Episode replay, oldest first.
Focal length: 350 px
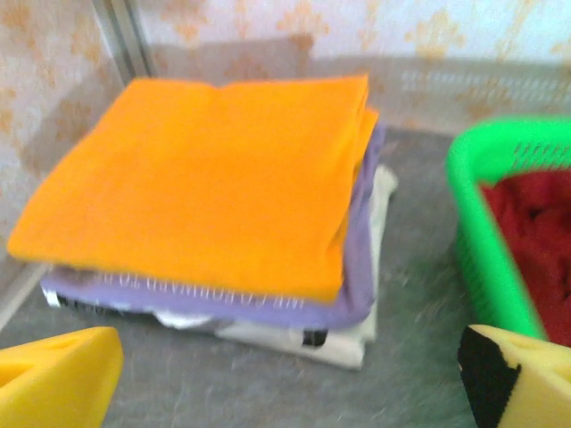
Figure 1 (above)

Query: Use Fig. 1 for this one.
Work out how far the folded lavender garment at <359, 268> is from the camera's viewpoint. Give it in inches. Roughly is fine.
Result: Roughly 9 in
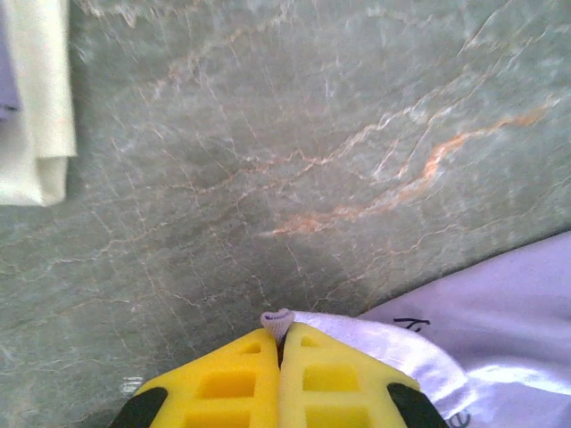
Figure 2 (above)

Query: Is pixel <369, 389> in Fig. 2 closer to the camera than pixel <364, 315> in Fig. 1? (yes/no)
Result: Yes
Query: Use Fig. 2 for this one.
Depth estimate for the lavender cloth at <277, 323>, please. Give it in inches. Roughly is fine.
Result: Roughly 3 in
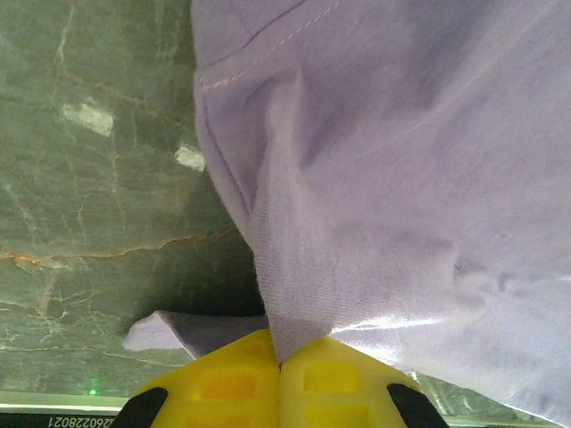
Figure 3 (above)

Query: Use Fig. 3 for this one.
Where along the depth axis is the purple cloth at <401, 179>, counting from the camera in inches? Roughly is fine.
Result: Roughly 6 in
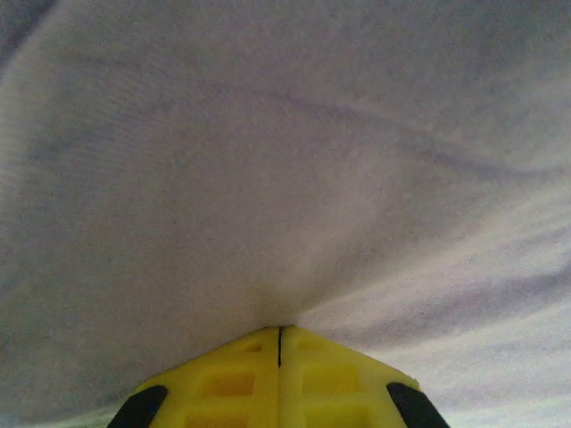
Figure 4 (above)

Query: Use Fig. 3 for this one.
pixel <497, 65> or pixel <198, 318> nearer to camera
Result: Pixel <497, 65>
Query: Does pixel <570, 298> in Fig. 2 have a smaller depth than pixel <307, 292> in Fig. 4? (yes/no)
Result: No
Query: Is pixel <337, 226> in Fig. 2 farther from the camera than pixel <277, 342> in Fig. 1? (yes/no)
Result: No
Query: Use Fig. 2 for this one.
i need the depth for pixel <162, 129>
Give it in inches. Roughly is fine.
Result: Roughly 6 in
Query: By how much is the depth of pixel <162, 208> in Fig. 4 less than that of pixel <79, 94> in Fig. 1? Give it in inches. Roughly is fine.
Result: 13 in
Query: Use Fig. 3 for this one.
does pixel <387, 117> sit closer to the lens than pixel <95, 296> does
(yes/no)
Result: Yes
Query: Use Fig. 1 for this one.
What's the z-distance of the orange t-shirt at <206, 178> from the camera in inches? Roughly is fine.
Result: Roughly 10 in
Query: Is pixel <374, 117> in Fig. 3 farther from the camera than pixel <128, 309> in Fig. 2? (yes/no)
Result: No
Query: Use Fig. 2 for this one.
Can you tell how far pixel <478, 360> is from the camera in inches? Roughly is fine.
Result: Roughly 8 in
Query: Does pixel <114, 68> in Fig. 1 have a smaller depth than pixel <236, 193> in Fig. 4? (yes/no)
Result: No
